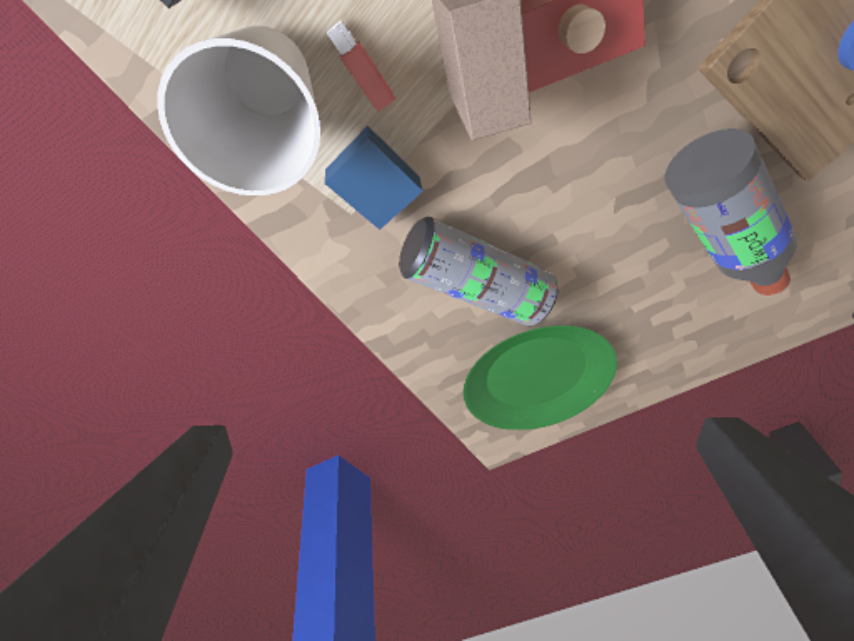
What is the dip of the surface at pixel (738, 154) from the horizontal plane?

90°

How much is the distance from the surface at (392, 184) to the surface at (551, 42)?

13.6 cm

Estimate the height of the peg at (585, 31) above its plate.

1.6 cm

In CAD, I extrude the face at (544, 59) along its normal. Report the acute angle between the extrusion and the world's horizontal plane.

90°

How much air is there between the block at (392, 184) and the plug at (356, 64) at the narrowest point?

1.4 cm

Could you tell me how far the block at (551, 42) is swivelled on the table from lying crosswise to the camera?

20°

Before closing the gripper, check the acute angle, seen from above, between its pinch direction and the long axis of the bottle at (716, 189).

47°

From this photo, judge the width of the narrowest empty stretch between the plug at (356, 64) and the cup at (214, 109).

2.0 cm

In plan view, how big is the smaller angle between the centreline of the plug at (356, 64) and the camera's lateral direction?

58°

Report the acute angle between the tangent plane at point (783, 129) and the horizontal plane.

0°

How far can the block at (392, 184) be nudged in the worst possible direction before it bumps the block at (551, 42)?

9.5 cm

